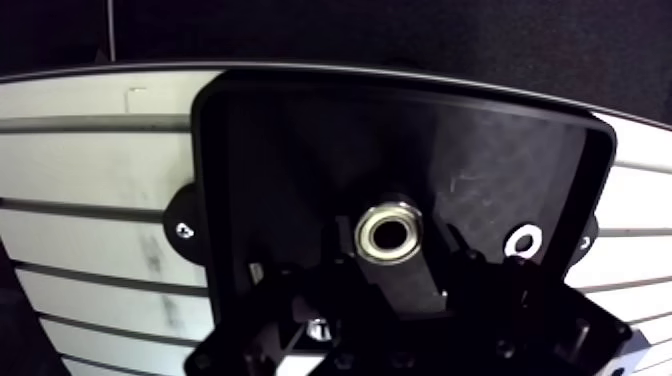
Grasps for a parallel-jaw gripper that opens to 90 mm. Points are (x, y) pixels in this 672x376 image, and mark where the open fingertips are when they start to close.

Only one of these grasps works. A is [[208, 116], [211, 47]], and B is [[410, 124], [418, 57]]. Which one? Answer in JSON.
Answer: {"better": "B", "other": "finger_hits_object"}

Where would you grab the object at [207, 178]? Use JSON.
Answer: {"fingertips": [[430, 125], [438, 60]]}

